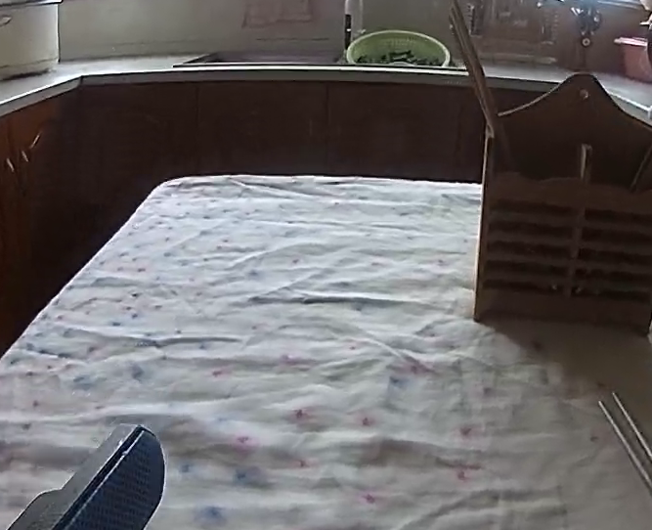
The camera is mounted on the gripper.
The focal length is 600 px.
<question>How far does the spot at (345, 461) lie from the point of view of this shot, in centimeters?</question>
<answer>30.8 cm</answer>
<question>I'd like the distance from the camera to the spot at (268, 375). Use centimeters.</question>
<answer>38.0 cm</answer>
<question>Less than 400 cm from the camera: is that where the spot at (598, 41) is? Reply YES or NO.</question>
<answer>YES</answer>
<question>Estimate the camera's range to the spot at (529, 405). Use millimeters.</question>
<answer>346 mm</answer>
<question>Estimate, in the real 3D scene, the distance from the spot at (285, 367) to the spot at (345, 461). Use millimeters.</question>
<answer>96 mm</answer>
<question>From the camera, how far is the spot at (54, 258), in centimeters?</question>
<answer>150.7 cm</answer>
